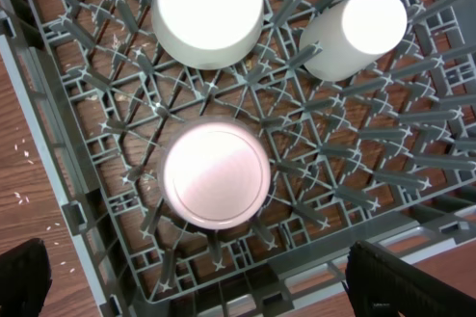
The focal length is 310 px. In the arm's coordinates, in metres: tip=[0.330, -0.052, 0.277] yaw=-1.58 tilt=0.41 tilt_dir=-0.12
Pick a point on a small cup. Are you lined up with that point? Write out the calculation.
Small cup: at (206, 0)
Going straight down, the gripper lands at: (187, 176)
Offset right in the image ≈ 0.017 m
Offset up in the image ≈ 0.158 m
Image right, in the arm's axes = (cos(yaw), sin(yaw)) = (cos(-1.58), sin(-1.58)) = (-0.009, -1.000)
Image up, in the arm's axes = (-sin(yaw), cos(yaw)) = (1.000, -0.009)
Move = offset right · image right + offset up · image up = 0.017 · (-0.009, -1.000) + 0.158 · (1.000, -0.009) = (0.158, -0.018) m
New position = tip + move = (0.330, -0.052) + (0.158, -0.018) = (0.488, -0.070) m
Length of the move = √(0.158² + (-0.018)²) = 0.159 m
Lined up (within 0.02 m)? 0.159 ≥ 0.02, so no
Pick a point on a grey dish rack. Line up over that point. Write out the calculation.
Grey dish rack: at (384, 143)
Going straight down, the gripper lands at: (187, 176)
Offset right in the image ≈ 0.236 m
Offset up in the image ≈ 0.029 m
Image right, in the arm's axes = (cos(yaw), sin(yaw)) = (cos(-1.58), sin(-1.58)) = (-0.009, -1.000)
Image up, in the arm's axes = (-sin(yaw), cos(yaw)) = (1.000, -0.009)
Move = offset right · image right + offset up · image up = 0.236 · (-0.009, -1.000) + 0.029 · (1.000, -0.009) = (0.027, -0.236) m
New position = tip + move = (0.330, -0.052) + (0.027, -0.236) = (0.357, -0.288) m
Length of the move = √(0.027² + (-0.236)²) = 0.238 m
Lined up before the move (within 0.02 m)? 0.238 ≥ 0.02, so no
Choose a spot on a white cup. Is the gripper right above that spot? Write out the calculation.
White cup: at (358, 29)
Going straight down, the gripper lands at: (187, 176)
Offset right in the image ≈ 0.143 m
Offset up in the image ≈ 0.127 m
Image right, in the arm's axes = (cos(yaw), sin(yaw)) = (cos(-1.58), sin(-1.58)) = (-0.009, -1.000)
Image up, in the arm's axes = (-sin(yaw), cos(yaw)) = (1.000, -0.009)
Move = offset right · image right + offset up · image up = 0.143 · (-0.009, -1.000) + 0.127 · (1.000, -0.009) = (0.126, -0.144) m
New position = tip + move = (0.330, -0.052) + (0.126, -0.144) = (0.456, -0.196) m
Length of the move = √(0.126² + (-0.144)²) = 0.191 m
Lined up (within 0.02 m)? 0.191 ≥ 0.02, so no
